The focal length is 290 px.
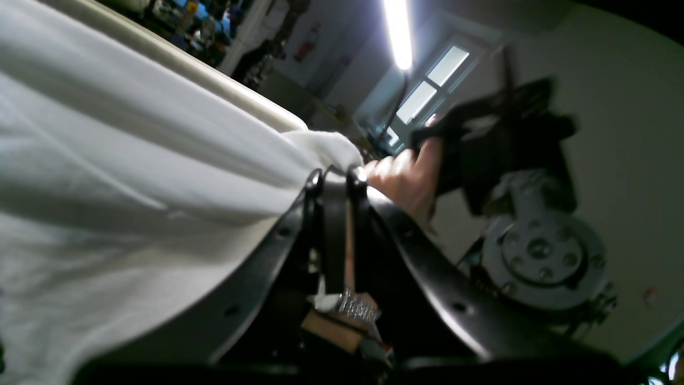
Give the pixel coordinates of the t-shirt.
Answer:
(107, 176)

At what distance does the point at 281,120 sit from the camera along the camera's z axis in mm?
697

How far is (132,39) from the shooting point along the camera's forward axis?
54.3cm

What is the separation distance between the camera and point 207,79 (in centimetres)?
61.4

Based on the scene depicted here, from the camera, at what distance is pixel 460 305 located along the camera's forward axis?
2.27 inches
